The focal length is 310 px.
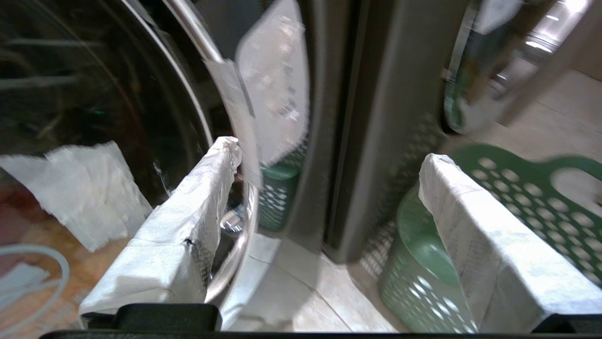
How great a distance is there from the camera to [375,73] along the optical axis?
281 mm

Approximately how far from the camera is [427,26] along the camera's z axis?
0.270 m

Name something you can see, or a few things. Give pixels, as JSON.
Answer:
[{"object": "basket", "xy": [517, 188]}]

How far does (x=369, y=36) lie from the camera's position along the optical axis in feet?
0.833
